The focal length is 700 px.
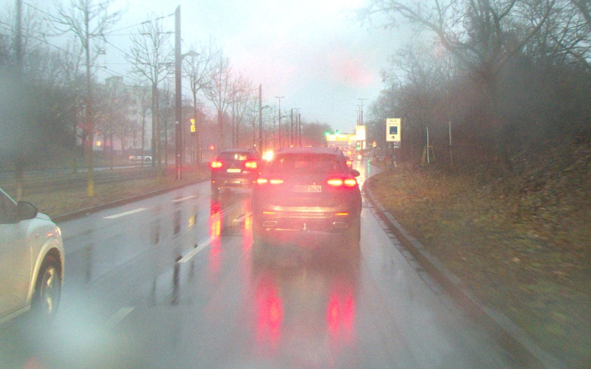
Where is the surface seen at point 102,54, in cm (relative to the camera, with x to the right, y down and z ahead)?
(-590, -378, 2137)

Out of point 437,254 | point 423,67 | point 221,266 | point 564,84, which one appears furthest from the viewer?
point 423,67

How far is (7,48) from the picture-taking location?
1587 inches

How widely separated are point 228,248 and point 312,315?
165cm

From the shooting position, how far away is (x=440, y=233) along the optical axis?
12.5 meters

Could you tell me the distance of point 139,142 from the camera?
151 feet

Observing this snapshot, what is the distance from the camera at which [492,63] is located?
69.7ft

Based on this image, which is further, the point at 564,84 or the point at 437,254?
the point at 564,84

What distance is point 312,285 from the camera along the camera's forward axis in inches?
429

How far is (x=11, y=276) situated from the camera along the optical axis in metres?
5.15

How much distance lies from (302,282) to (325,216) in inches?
40.3

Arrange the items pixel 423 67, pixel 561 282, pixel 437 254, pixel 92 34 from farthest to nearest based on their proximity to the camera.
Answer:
1. pixel 423 67
2. pixel 92 34
3. pixel 437 254
4. pixel 561 282

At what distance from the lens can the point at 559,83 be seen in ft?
74.2

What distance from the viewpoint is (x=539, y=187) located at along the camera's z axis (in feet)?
54.3

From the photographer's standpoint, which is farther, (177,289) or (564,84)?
(564,84)

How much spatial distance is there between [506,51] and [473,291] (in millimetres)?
17124

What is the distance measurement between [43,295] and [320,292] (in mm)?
5905

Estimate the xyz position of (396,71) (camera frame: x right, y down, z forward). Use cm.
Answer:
(779, -825, 5349)

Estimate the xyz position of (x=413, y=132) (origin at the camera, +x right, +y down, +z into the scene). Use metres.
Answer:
(9.11, -3.83, 53.74)

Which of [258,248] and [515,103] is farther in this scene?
[515,103]

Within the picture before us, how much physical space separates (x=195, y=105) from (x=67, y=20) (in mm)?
25669

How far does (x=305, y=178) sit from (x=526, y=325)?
561 centimetres

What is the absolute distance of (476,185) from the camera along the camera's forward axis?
2091 cm
